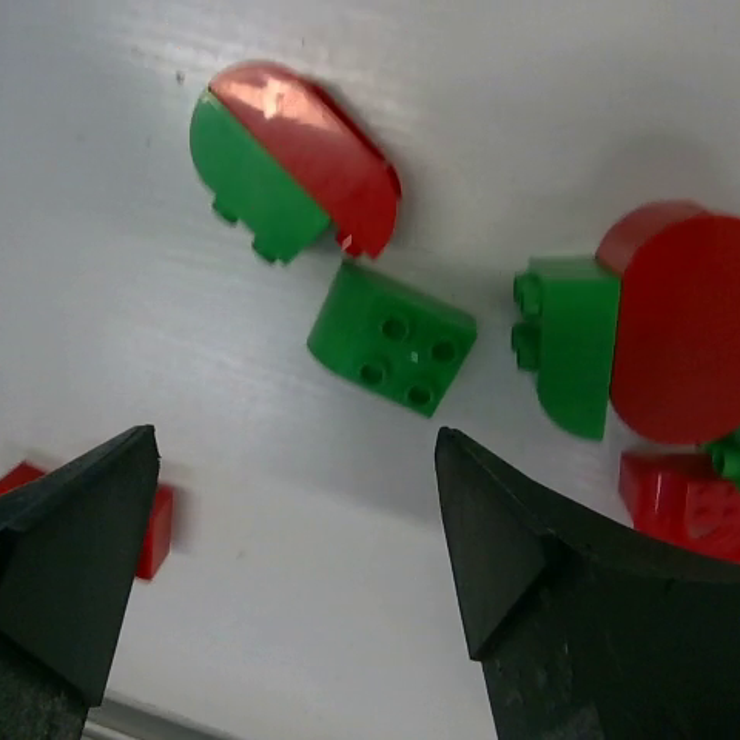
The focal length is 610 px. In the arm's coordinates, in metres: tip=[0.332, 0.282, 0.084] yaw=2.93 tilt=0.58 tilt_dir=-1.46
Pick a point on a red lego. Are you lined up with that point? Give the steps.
Red lego: at (289, 114)
Spot straight below the gripper: (331, 379)
Gap right in the picture ≈ -0.008 m
Gap up in the picture ≈ 0.078 m
Picture right, in the arm's axes = (cos(yaw), sin(yaw)) = (cos(2.93), sin(2.93)) = (-0.978, 0.210)
Picture up, in the arm's axes = (-sin(yaw), cos(yaw)) = (-0.210, -0.978)
Move = gap right × picture right + gap up × picture up = -0.008 × (-0.978, 0.210) + 0.078 × (-0.210, -0.978) = (-0.009, -0.078) m
Target = tip + move = (0.332, 0.282) + (-0.009, -0.078) = (0.323, 0.204) m
Distance to move = √((-0.009)² + (-0.078)²) = 0.079 m
Lined up (within 0.02 m)? 0.079 ≥ 0.02, so no
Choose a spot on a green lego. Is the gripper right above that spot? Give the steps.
Green lego: at (384, 335)
Spot straight below the gripper: (331, 379)
Gap right in the picture ≈ 0.017 m
Gap up in the picture ≈ 0.017 m
Picture right, in the arm's axes = (cos(yaw), sin(yaw)) = (cos(2.93), sin(2.93)) = (-0.978, 0.210)
Picture up, in the arm's axes = (-sin(yaw), cos(yaw)) = (-0.210, -0.978)
Move = gap right × picture right + gap up × picture up = 0.017 × (-0.978, 0.210) + 0.017 × (-0.210, -0.978) = (-0.020, -0.013) m
Target = tip + move = (0.332, 0.282) + (-0.020, -0.013) = (0.312, 0.269) m
Distance to move = √((-0.020)² + (-0.013)²) = 0.024 m
Lined up (within 0.02 m)? 0.024 ≥ 0.02, so no
